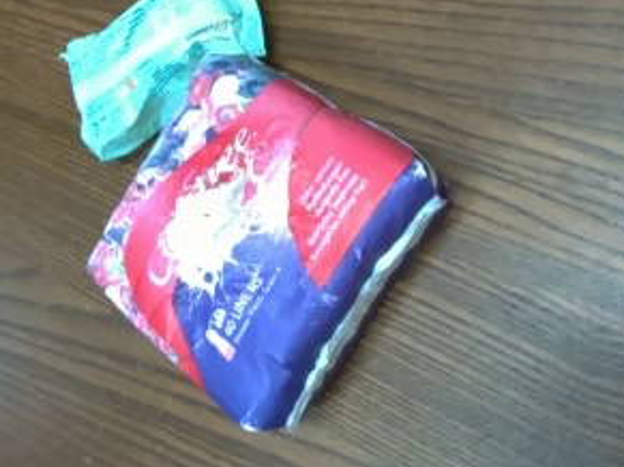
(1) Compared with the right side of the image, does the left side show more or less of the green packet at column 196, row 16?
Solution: More
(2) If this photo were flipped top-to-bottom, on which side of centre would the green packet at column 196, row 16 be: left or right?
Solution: Left
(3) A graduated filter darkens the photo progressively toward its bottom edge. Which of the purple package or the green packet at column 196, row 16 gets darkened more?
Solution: The purple package
